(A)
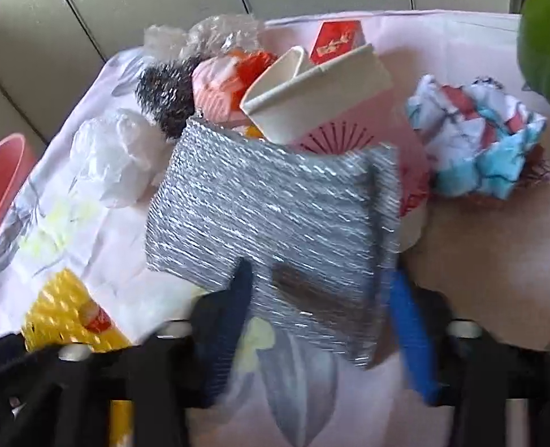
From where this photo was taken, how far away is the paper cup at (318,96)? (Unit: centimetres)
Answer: 10.4 cm
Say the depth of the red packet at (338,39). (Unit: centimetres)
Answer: 17.6 cm
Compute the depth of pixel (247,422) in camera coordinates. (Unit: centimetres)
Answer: 13.2 cm
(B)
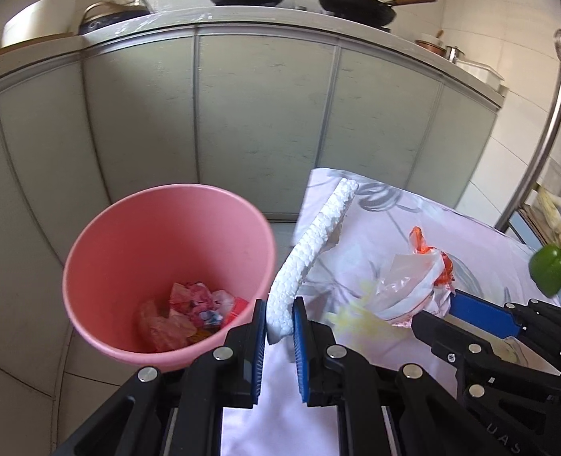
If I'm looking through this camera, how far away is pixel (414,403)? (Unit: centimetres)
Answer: 4.8 cm
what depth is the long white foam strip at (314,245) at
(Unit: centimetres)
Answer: 12.1 cm
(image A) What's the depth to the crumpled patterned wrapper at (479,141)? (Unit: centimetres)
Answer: 11.6 cm
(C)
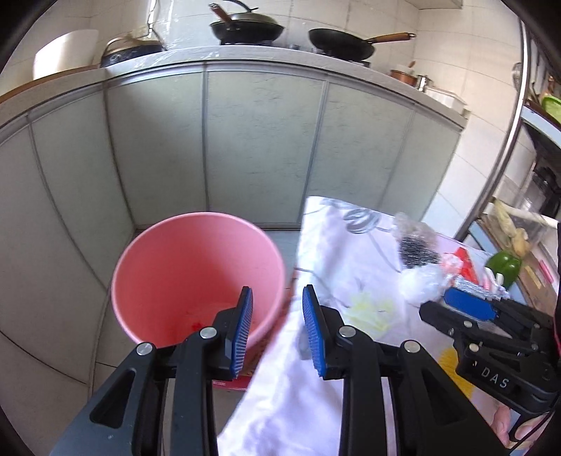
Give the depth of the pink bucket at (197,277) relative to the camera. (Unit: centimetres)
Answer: 38.3 cm
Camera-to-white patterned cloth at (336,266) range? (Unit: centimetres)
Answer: 29.3 cm
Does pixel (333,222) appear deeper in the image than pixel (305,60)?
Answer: No
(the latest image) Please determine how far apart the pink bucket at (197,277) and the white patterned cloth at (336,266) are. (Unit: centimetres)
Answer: 25.4 cm
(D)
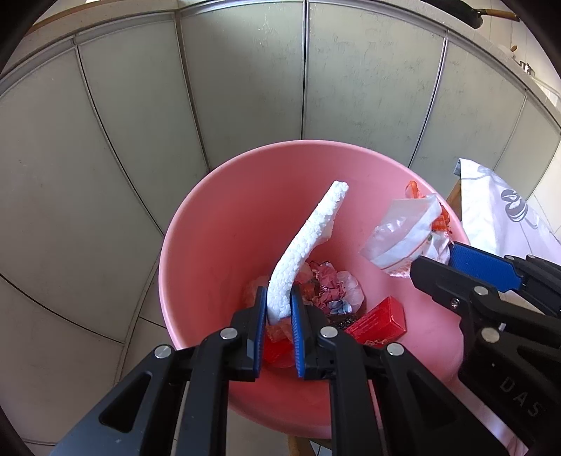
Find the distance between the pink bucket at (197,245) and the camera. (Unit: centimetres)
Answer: 15.1 cm
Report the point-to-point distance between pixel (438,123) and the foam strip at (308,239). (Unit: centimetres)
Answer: 71.1 cm
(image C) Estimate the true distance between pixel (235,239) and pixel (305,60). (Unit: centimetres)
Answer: 59.9 cm
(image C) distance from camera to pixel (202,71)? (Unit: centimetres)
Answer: 49.7 cm
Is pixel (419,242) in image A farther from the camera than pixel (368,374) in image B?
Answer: Yes
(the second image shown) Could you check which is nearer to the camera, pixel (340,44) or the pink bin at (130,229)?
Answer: The pink bin at (130,229)
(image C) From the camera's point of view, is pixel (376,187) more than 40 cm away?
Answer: Yes
